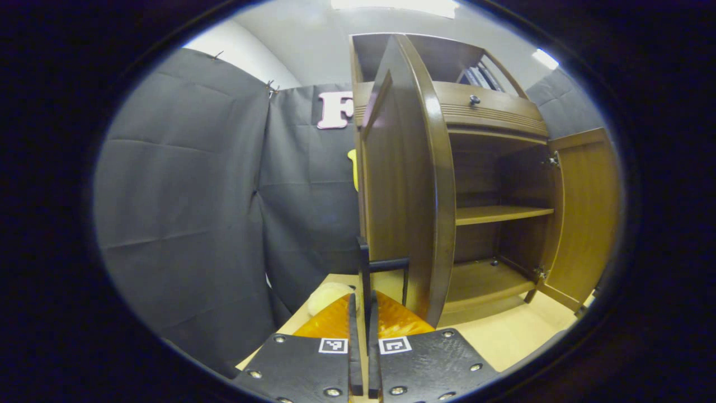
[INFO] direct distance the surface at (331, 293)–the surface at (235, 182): 29 inches
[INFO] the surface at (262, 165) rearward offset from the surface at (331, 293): 16 inches
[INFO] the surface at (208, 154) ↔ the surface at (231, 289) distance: 28 inches
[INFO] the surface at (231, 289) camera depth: 23 inches
